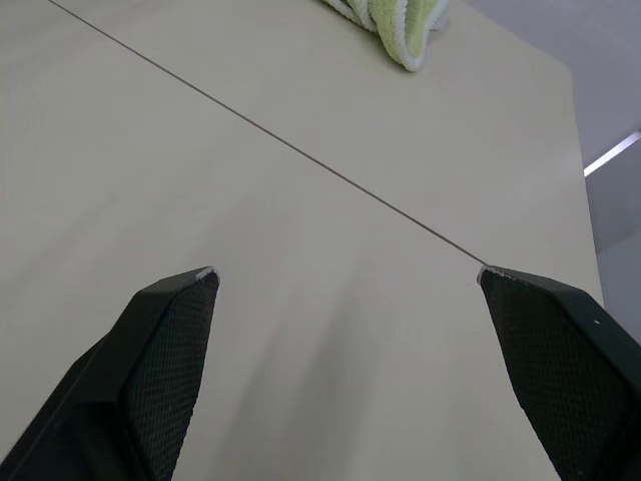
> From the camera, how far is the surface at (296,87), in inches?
10.6 in
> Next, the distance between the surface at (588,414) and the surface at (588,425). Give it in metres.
0.002 m
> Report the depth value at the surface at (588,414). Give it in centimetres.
6.3 cm
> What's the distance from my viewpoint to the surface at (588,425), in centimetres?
6.3 cm
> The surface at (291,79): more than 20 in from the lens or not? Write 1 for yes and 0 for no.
0
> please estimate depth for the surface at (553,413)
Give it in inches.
2.8 in
